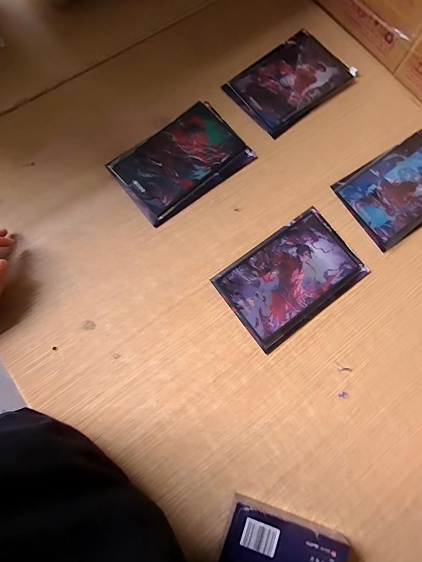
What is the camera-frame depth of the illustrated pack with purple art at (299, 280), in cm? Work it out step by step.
Opposite edges: (238, 317), (341, 237)
True size parallel to the image plane ~ 17.9 cm
Size in the image = sqrt((341 - 238)**2 + (317 - 237)**2) = 130 px
Focal length ~ 310 px
Depth = focal length * true size / size in the image = 310 * 17.9 / 130 = 42.7 cm
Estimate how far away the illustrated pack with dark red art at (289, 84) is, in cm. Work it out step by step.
Opposite edges: (246, 113), (329, 51)
True size parallel to the image plane ~ 16.7 cm
Size in the image = sqrt((329 - 246)**2 + (113 - 51)**2) = 104 px
Depth = focal length * true size / size in the image = 310 * 16.7 / 104 = 49.8 cm
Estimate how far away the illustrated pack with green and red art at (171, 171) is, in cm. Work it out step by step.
Opposite edges: (129, 197), (230, 127)
True size parallel to the image plane ~ 18.2 cm
Size in the image = sqrt((230 - 129)**2 + (197 - 127)**2) = 123 px
Depth = focal length * true size / size in the image = 310 * 18.2 / 123 = 45.9 cm
